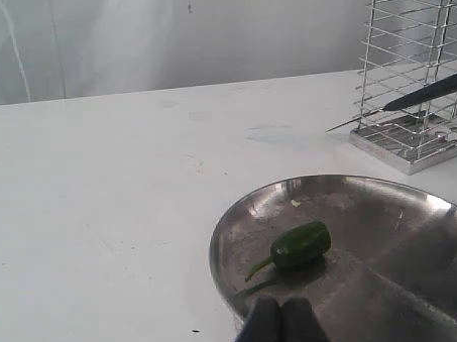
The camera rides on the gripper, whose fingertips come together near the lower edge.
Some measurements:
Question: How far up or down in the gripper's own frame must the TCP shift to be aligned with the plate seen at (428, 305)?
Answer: Down: 13.0 centimetres.

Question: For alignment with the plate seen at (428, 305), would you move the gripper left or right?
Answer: Right.

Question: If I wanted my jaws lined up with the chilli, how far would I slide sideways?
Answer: Right: 1.7 centimetres.

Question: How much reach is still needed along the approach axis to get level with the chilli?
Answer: Roughly 25.4 centimetres.

